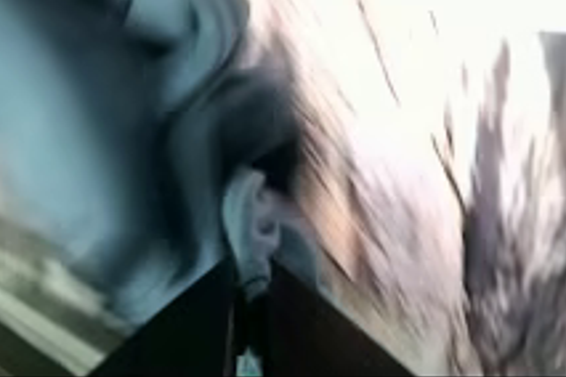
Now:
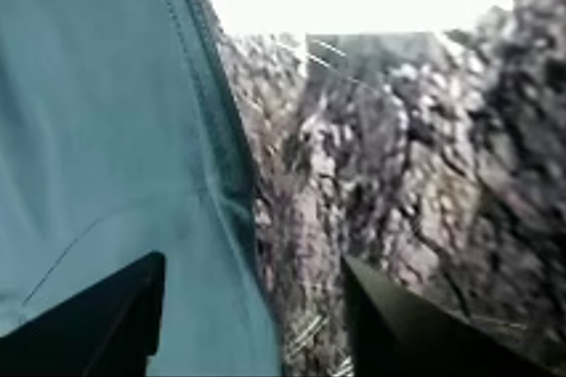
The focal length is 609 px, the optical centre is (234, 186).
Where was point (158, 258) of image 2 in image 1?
on the gripper
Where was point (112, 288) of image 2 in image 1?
on the gripper
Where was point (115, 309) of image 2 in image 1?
on the gripper
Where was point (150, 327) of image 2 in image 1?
on the gripper
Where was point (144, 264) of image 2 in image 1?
on the gripper
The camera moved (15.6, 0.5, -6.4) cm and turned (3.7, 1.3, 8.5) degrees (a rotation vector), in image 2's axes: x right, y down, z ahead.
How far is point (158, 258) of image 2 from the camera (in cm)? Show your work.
Match in image 1: it moves with the camera, so can't triangulate
Depth ≈ 18.8 cm
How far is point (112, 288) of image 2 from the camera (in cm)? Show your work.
Match in image 1: it moves with the camera, so can't triangulate
Depth ≈ 16.1 cm
